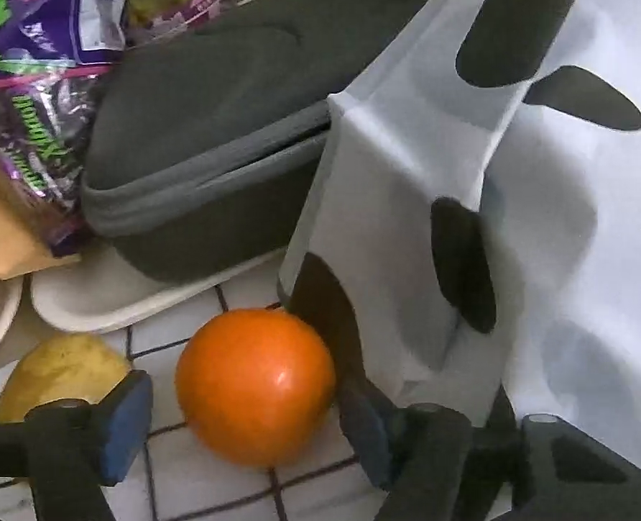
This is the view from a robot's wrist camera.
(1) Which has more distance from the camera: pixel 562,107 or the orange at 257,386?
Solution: the orange at 257,386
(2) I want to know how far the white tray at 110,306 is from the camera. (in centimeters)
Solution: 23.3 cm
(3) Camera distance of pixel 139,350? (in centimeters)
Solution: 22.5 cm
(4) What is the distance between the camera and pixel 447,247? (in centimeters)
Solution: 13.4 cm
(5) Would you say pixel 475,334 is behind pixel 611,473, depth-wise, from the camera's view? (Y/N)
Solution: Y
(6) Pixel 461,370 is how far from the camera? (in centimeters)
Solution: 13.5 cm
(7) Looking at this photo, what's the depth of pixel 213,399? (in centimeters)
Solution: 15.5 cm
